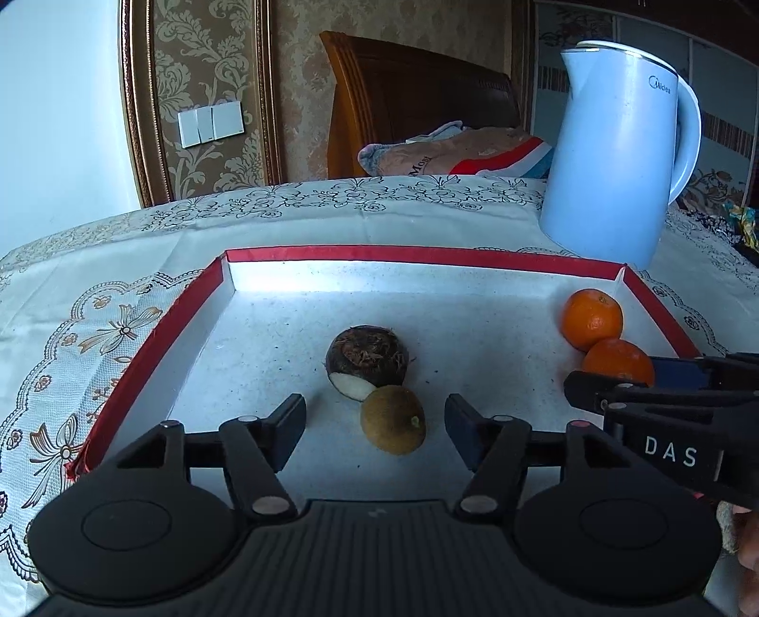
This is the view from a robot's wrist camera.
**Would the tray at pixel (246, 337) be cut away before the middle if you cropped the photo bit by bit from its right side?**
No.

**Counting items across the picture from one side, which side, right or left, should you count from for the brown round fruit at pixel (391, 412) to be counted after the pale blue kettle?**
Right.

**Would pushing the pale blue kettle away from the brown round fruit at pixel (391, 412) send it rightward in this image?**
Yes.

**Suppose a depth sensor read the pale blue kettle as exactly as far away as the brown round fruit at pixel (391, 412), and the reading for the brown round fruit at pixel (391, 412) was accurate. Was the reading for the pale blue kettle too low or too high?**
Too low.

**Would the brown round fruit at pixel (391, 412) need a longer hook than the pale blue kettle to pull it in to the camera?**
No.

